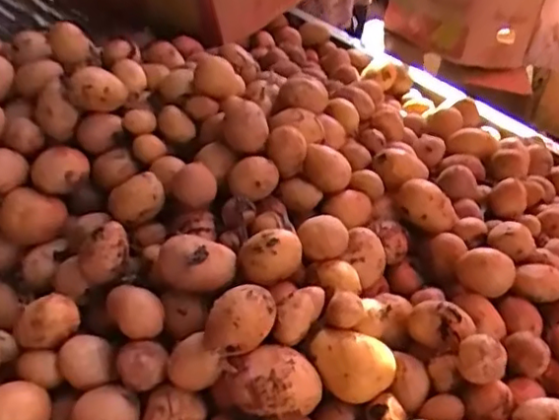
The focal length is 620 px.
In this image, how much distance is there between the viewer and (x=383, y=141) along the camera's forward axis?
2.168ft

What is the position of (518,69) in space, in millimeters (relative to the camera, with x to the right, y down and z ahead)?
(730, -430, 1882)

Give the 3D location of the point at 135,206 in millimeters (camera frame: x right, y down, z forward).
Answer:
(-122, -3, 530)

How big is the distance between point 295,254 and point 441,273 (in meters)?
0.15

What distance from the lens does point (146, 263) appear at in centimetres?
51.8

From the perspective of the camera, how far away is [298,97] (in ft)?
2.15

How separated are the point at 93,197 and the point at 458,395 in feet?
1.23

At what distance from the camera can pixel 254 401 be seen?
0.43 metres

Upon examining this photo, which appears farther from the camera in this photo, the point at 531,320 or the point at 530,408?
the point at 531,320

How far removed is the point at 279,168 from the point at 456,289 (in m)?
0.20

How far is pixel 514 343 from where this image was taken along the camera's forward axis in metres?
0.50

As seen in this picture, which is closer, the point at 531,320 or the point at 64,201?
the point at 531,320

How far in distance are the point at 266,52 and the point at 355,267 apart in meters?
0.48

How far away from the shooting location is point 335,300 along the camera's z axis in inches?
18.37

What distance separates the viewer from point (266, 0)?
0.93 metres

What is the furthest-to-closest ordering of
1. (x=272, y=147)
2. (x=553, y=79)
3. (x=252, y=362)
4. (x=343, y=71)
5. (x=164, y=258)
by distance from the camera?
(x=553, y=79)
(x=343, y=71)
(x=272, y=147)
(x=164, y=258)
(x=252, y=362)

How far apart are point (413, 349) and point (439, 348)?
3.9 cm

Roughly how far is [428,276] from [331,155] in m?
0.15

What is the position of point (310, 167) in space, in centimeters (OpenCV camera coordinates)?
(2.9, -4.1, 59.2)

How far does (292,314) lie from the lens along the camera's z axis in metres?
0.46

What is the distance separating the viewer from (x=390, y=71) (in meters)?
0.88

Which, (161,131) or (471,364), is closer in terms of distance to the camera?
(471,364)

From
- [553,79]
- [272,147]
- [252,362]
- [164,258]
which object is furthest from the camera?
[553,79]
